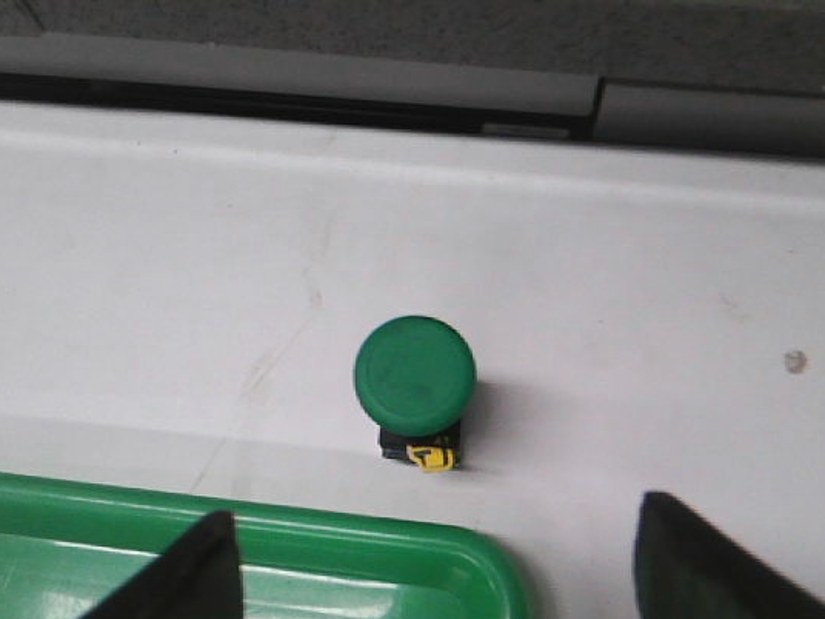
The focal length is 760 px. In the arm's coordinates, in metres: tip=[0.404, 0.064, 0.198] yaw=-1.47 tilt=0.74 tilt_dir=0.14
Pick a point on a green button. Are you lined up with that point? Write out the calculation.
Green button: pixel (413, 370)
Going straight down, the gripper lands at: (467, 615)
Offset right in the picture ~ -0.013 m
Offset up in the picture ~ 0.068 m
Picture right, in the arm's axes = (cos(yaw), sin(yaw)) = (cos(-1.47), sin(-1.47)) = (0.101, -0.995)
Picture up, in the arm's axes = (-sin(yaw), cos(yaw)) = (0.995, 0.101)
Move = offset right * picture right + offset up * picture up = -0.013 * (0.101, -0.995) + 0.068 * (0.995, 0.101) = (0.066, 0.020) m
New position = tip + move = (0.404, 0.064) + (0.066, 0.020) = (0.470, 0.084) m
Distance to move = sqrt(0.066**2 + 0.020**2) = 0.069 m
Lined up (within 0.02 m)? 0.069 >= 0.02, so no
